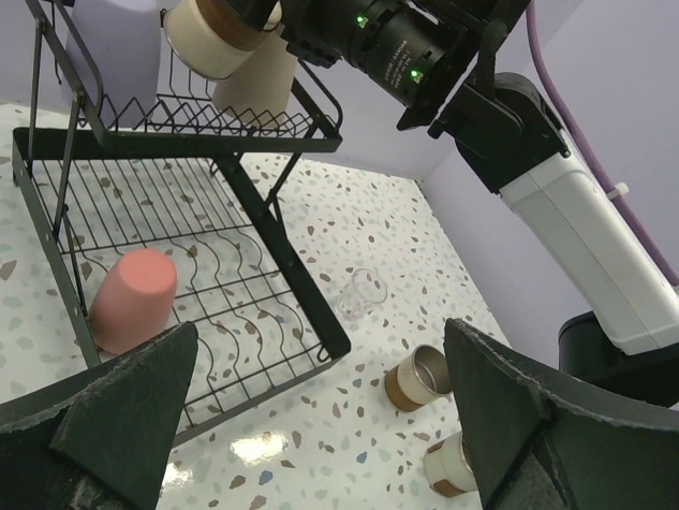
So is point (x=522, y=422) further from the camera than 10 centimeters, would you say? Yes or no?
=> no
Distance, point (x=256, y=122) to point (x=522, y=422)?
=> 45.7 centimeters
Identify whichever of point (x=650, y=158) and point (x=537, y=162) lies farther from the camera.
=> point (x=650, y=158)
